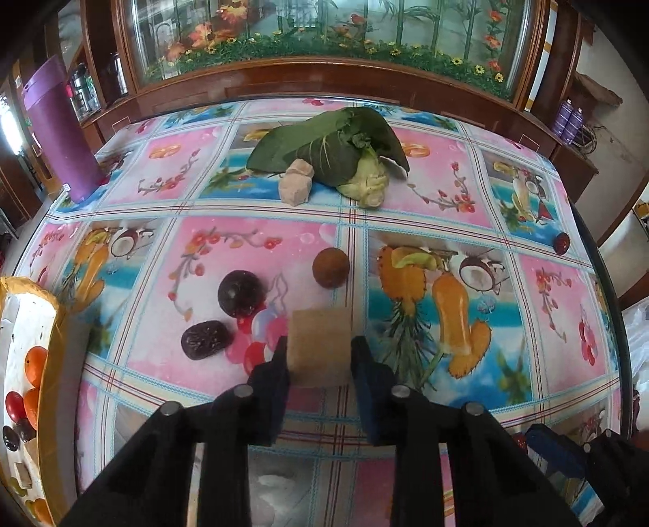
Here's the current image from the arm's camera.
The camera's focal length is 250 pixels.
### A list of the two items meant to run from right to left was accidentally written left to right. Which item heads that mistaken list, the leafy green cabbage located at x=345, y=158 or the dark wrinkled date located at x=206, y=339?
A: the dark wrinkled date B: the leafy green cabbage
A

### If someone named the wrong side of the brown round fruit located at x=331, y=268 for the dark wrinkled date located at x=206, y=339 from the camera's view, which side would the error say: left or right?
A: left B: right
B

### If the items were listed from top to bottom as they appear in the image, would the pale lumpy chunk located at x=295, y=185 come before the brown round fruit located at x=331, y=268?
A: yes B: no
A

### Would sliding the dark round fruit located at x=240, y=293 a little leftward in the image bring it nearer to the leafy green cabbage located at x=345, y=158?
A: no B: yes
A

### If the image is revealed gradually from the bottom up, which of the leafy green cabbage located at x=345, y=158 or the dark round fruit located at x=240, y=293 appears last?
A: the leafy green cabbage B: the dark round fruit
A

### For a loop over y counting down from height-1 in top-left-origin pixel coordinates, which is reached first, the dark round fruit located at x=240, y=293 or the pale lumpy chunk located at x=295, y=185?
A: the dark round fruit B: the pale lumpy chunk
A

